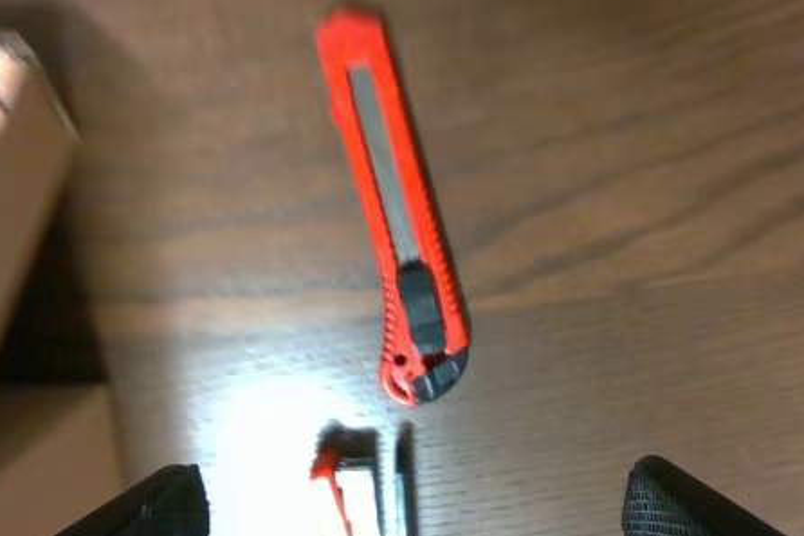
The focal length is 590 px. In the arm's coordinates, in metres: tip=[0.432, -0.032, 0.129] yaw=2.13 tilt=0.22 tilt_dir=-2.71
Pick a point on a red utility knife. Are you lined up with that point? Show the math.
Red utility knife: at (424, 320)
Spot straight below the gripper: (405, 314)
Offset right in the image ≈ 0.008 m
Offset up in the image ≈ -0.003 m
Image right, in the arm's axes = (cos(yaw), sin(yaw)) = (cos(2.13), sin(2.13)) = (-0.531, 0.848)
Image up, in the arm's axes = (-sin(yaw), cos(yaw)) = (-0.848, -0.531)
Move = offset right × image right + offset up × image up = 0.008 × (-0.531, 0.848) + (-0.003) × (-0.848, -0.531) = (-0.002, 0.008) m
New position = tip + move = (0.432, -0.032) + (-0.002, 0.008) = (0.430, -0.024) m
Length of the move = √((-0.002)² + 0.008²) = 0.008 m
Lined up (within 0.02 m)? 0.008 < 0.02, so yes
